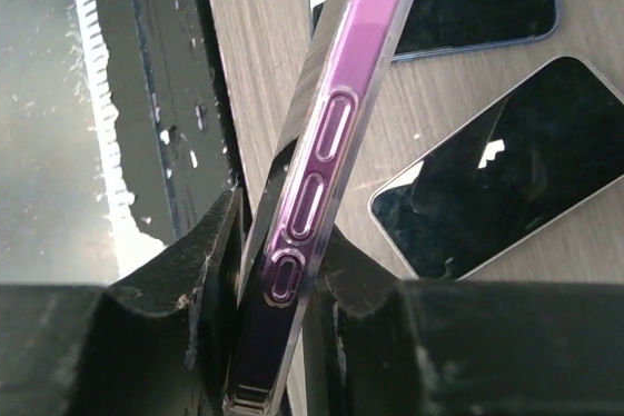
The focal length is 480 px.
Across, is the phone seen at (x=556, y=139) bigger than 0.17 m?
nope
